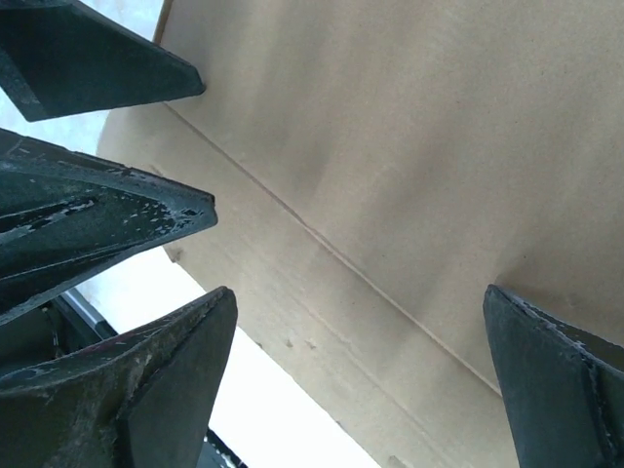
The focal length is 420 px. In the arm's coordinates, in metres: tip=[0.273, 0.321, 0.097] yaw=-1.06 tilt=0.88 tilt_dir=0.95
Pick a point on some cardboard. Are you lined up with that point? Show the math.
Cardboard: at (439, 146)
Going straight down, the gripper lands at: (384, 284)
Error right in the picture ≈ 0.022 m
Error up in the picture ≈ 0.052 m
Picture right, in the arm's axes = (cos(yaw), sin(yaw)) = (cos(-1.06), sin(-1.06)) = (0.489, -0.872)
Picture up, in the arm's axes = (-sin(yaw), cos(yaw)) = (0.872, 0.489)
Move = error right * picture right + error up * picture up = 0.022 * (0.489, -0.872) + 0.052 * (0.872, 0.489) = (0.056, 0.006) m
Goal = tip + move = (0.273, 0.321) + (0.056, 0.006) = (0.329, 0.327) m
Distance to move = sqrt(0.056^2 + 0.006^2) = 0.056 m
Lined up (within 0.02 m)? 0.056 >= 0.02, so no
